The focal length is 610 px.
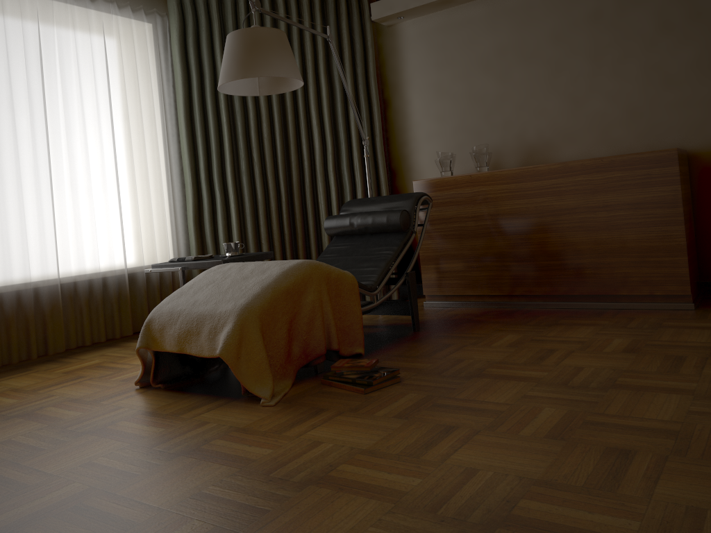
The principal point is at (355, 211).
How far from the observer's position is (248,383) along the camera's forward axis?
2.39 meters

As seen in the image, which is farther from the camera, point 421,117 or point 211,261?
point 421,117

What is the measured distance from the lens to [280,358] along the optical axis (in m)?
2.56

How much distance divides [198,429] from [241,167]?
8.65 feet

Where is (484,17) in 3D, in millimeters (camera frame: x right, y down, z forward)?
(934, -1402, 4424)

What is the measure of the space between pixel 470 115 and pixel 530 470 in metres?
3.28

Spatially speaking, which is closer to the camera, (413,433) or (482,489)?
(482,489)

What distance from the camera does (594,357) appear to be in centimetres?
261

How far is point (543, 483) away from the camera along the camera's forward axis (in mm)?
1501

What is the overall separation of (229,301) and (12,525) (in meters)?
1.14

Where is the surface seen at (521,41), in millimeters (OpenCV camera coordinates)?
(1161, -1183, 4280)

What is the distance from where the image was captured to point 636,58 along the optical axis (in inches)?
152

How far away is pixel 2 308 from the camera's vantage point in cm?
345

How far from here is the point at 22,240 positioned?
353 cm

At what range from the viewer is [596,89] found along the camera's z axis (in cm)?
402

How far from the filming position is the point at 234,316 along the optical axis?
2.44m

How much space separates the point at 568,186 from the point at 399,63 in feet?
5.87

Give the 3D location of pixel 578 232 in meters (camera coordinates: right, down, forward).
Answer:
(1.34, 0.13, 3.70)

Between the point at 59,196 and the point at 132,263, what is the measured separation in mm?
677

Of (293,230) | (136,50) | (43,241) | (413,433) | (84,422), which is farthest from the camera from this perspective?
(293,230)

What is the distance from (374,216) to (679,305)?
1.77 metres

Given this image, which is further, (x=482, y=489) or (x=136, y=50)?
(x=136, y=50)

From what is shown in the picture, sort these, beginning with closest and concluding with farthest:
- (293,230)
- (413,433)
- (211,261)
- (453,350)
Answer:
(413,433)
(453,350)
(211,261)
(293,230)
